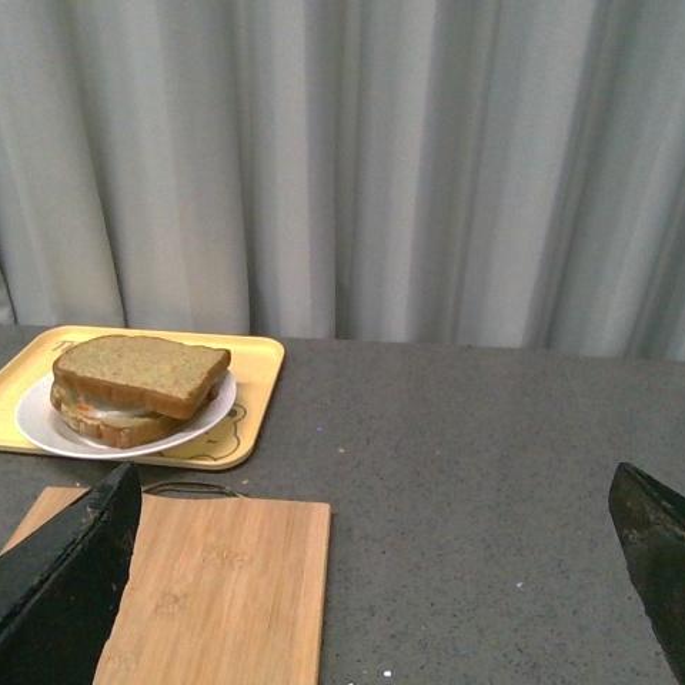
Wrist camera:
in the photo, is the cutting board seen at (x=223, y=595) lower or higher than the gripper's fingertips The cutting board seen at (x=223, y=595) is lower in the photo.
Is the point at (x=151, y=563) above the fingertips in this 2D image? No.
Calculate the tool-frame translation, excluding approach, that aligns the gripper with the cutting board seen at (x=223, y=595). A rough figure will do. Go 7cm left and 26cm down.
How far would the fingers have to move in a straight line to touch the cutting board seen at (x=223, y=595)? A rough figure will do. Around 32cm to the cutting board seen at (x=223, y=595).
